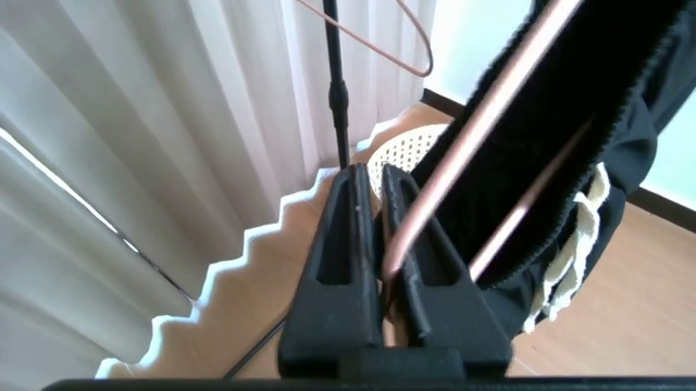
[request] Along the viewing direction, how far away is pixel <654, 212>? (Unit: meters) Round it.
[reply] Approximately 1.3 m.
[request] Depth of pixel <430, 106> from the viewer? (Unit: meters) Round it.
[reply] Approximately 1.7 m.
[request] what is distance of pixel <277, 312> to the camera
(Unit: meters) Round it.
[reply] 1.2 m from the camera.
[request] Let me know whether pixel <311, 214> is farther from the camera than 2.3 m.
[reply] No.
